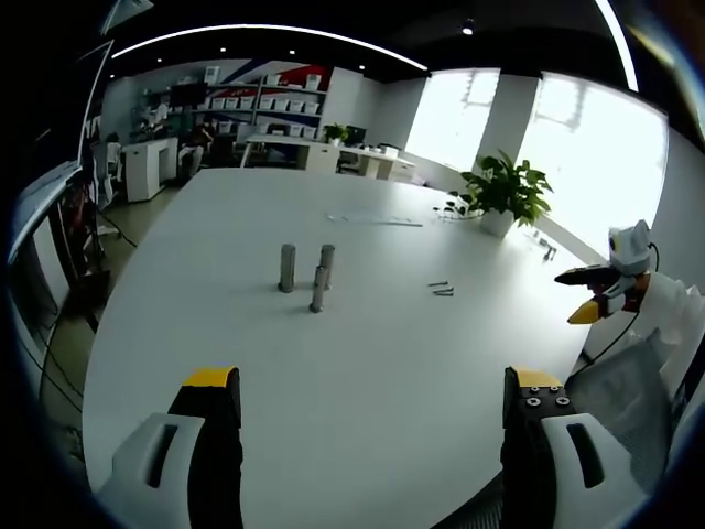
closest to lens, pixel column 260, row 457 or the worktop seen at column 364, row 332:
pixel column 260, row 457
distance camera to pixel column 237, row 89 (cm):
327.2
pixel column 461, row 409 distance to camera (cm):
21.4
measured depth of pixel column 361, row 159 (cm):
405.6
